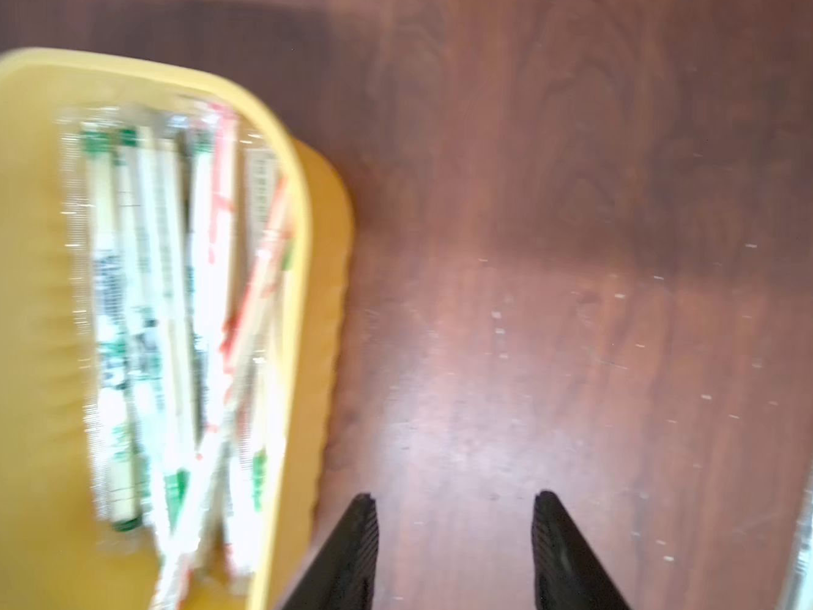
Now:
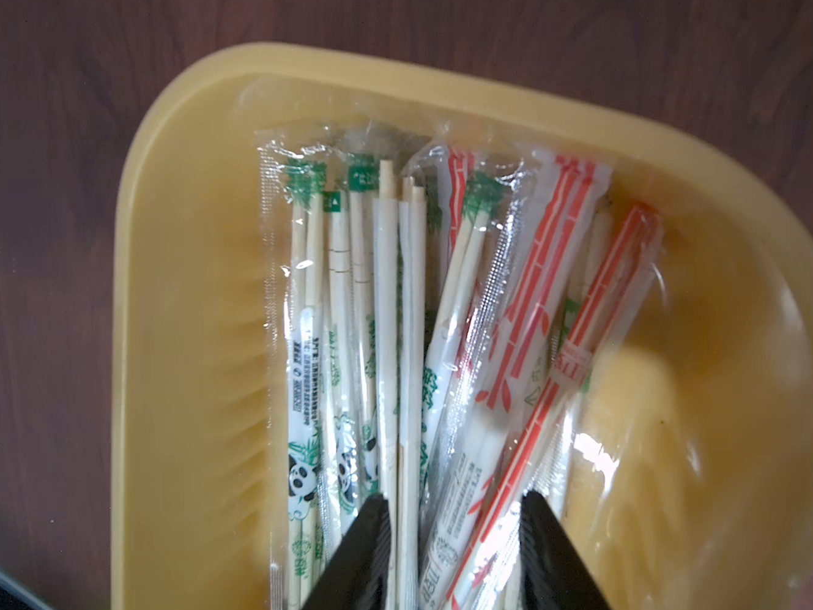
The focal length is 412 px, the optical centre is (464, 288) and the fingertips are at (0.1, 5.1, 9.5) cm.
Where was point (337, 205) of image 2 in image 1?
[124, 161]
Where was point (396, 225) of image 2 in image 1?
[156, 167]
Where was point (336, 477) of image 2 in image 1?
[137, 357]
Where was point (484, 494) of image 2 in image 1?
[226, 336]
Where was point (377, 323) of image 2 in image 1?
[146, 235]
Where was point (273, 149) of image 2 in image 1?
[66, 124]
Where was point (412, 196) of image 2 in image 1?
[166, 148]
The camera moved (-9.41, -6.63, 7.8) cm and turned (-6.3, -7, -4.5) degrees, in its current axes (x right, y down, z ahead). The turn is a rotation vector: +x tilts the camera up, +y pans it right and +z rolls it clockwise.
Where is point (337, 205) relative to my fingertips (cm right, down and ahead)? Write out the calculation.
Same point in image 1: (124, 161)
Lens distortion: small
Corrected for the turn = (124, 161) rotated by (6.3, 7, 4.5) degrees = (201, 99)
Disparity in x = 201 − 337 = -136 px
Pixels from centre = 201 − 464 = -263 px
Depth = (focal length × move right − pixels from centre × move ahead) / disparity = (412 × (-9.41) − (-263) × 7.8) / (-136) = (-3876.92 − (-2051.4)) / (-136) = -1825.52 / (-136) = 13.4 cm
Right of the camera ≈ -4.1 cm
Down from the camera ≈ -2.5 cm
Offset = (right, down, depth) − fingertips = (-4.1, -2.5, 13.4) − (0.1, 5.1, 9.5) = (-4.2, -7.6, 3.9) cm
If I closed now, would that point be between the fingertips? no
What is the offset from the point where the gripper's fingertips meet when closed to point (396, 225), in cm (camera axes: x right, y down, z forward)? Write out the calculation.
Same point in image 1: (156, 167)
Lens distortion: small
Corrected for the turn = (156, 167) rotated by (6.3, 7, 4.5) degrees = (229, 106)
Disparity in x = 229 − 396 = -167 px
Pixels from centre = 229 − 464 = -235 px
Depth = (focal length × move right − pixels from centre × move ahead) / disparity = (412 × (-9.41) − (-235) × 7.8) / (-167) = (-3876.92 − (-1833)) / (-167) = -2043.92 / (-167) = 12.2 cm
Right of the camera ≈ -2.0 cm
Down from the camera ≈ -1.7 cm
Offset = (right, down, depth) − fingertips = (-2.0, -1.7, 12.2) − (0.1, 5.1, 9.5) = (-2.1, -6.8, 2.7) cm
If I closed now, would that point be between the fingertips? no
